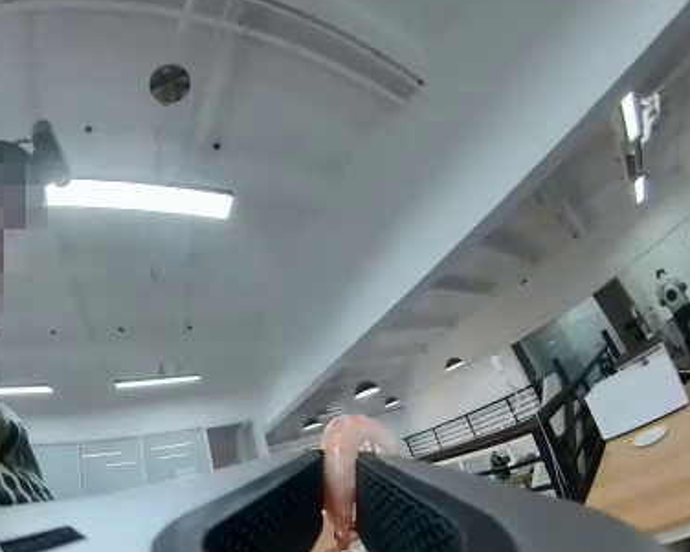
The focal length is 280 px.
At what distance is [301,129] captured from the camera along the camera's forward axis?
233.6cm

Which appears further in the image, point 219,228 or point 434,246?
point 219,228

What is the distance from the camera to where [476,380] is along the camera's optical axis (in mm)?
7416

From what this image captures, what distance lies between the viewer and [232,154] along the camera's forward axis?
230.8cm

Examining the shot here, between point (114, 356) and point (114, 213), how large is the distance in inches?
115.70

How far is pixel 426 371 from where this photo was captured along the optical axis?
28.989 feet

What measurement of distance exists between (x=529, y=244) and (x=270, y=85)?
5.79 meters

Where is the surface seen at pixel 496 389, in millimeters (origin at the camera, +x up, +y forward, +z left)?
(-3132, 6883, -4357)

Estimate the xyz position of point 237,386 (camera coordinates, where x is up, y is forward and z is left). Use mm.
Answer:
(-2070, 4828, 2078)

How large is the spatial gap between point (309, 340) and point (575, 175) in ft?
15.81

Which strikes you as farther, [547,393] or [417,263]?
[547,393]

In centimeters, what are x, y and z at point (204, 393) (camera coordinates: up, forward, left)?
(-208.8, 444.3, 259.3)

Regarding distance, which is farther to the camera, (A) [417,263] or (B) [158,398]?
(B) [158,398]

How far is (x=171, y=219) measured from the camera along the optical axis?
8.379ft

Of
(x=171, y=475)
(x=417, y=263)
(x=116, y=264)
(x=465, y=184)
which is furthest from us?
(x=171, y=475)

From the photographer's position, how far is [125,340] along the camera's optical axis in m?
3.63

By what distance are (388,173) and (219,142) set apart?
4.759 feet

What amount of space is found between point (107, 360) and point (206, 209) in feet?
13.34

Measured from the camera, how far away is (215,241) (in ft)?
9.83

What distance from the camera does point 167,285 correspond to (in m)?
3.19

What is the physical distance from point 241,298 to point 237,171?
6.702 feet

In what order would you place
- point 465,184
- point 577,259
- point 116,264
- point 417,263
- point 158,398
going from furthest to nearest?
1. point 577,259
2. point 158,398
3. point 116,264
4. point 417,263
5. point 465,184

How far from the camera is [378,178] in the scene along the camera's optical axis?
96.51 inches
